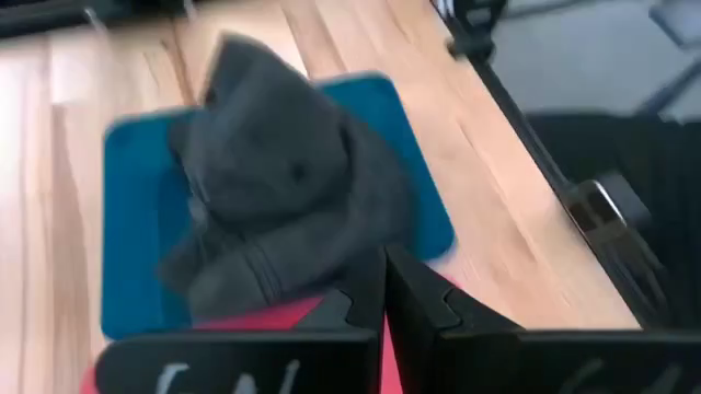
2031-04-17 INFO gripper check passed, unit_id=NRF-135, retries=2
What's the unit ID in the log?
The unit ID is NRF-135.
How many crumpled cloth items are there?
Just one
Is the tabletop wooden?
Yes, the tabletop has a light wood grain.
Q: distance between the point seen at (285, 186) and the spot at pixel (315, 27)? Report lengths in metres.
0.326
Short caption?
Crumpled fabric on a workbench
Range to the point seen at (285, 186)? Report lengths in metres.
0.230
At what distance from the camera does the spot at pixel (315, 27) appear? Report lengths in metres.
0.470
